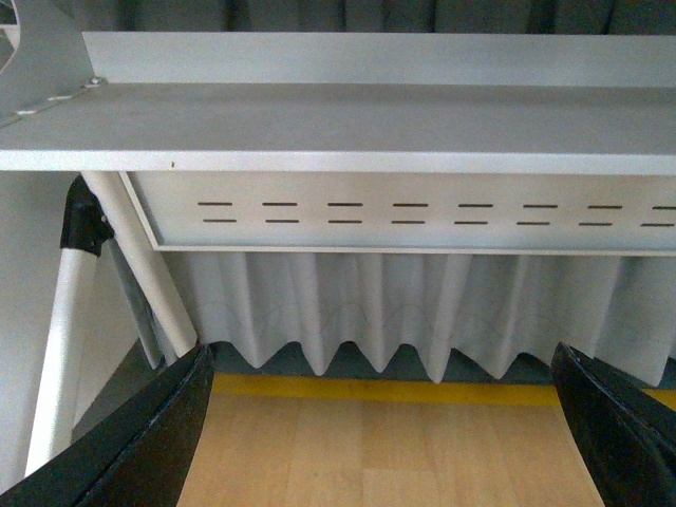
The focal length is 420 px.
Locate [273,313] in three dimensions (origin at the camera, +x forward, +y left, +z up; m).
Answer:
(0.775, 0.118, -0.098)

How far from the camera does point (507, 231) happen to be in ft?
1.982

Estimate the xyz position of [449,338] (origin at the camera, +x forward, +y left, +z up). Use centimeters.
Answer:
(73.6, -19.5, -13.8)

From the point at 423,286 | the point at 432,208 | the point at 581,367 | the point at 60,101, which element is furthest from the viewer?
the point at 423,286

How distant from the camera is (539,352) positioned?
2.552ft

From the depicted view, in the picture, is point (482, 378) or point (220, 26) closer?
point (220, 26)

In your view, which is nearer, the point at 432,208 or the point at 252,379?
the point at 432,208

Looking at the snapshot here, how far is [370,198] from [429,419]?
405 mm

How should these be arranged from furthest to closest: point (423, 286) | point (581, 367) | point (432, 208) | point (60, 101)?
1. point (423, 286)
2. point (432, 208)
3. point (60, 101)
4. point (581, 367)

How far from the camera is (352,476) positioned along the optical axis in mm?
655

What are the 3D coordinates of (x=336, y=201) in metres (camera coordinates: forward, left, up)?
(0.580, 0.002, 0.080)

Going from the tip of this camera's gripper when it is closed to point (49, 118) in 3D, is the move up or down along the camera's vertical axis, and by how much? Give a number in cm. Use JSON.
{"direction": "up", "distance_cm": 15.4}

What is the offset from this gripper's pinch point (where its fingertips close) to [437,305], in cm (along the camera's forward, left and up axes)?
(60.5, -15.9, -5.6)

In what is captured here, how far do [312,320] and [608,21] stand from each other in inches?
23.59

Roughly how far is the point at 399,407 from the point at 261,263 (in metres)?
0.347

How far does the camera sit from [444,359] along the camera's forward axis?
2.506 feet

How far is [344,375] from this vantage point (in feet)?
2.628

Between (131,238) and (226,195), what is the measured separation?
0.431ft

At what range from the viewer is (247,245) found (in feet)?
2.020

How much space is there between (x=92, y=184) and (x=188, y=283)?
27.2cm

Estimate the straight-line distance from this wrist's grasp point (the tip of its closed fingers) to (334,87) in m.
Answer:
0.460

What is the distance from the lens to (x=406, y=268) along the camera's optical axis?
2.248 ft

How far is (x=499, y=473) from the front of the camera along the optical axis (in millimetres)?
652

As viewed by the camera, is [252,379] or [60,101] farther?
[252,379]

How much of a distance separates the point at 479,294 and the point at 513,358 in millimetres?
136

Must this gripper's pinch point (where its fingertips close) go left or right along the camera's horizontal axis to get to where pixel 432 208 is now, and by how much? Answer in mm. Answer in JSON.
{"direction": "right", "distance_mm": 123}

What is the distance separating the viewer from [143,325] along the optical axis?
71.0cm
